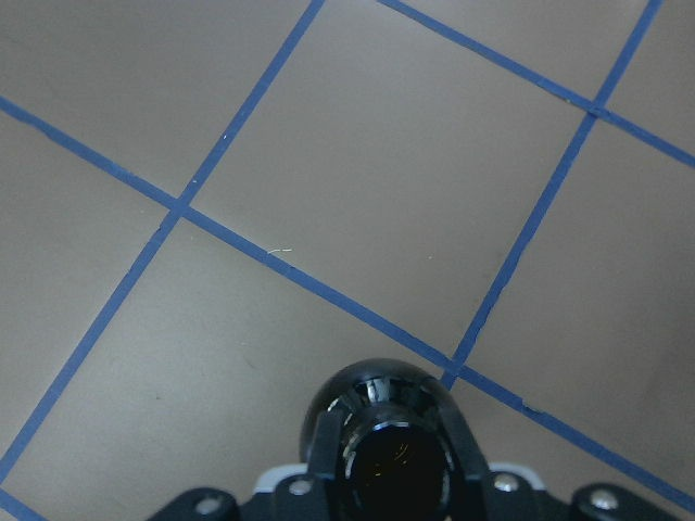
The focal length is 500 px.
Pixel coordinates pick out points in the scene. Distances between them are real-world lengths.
1. How far off is point (394, 470) from point (227, 408)? A rough figure will do. Tell me briefly.
Somewhere around 24 cm.
2. checking depth order, point (394, 470) or point (598, 98) nearer the camera? Tell me briefly.
Point (394, 470) is the nearer one.
3. How far from the camera would you say point (377, 45) is? A rough figure will do. Tell me briefly.
Looks like 41 cm.
4. Report the depth value at point (678, 88). A rough figure will do. Tell me briefly.
I'd say 41 cm.
5. distance camera point (75, 116)
A rough figure will do. Tell me briefly.
Roughly 40 cm from the viewpoint.
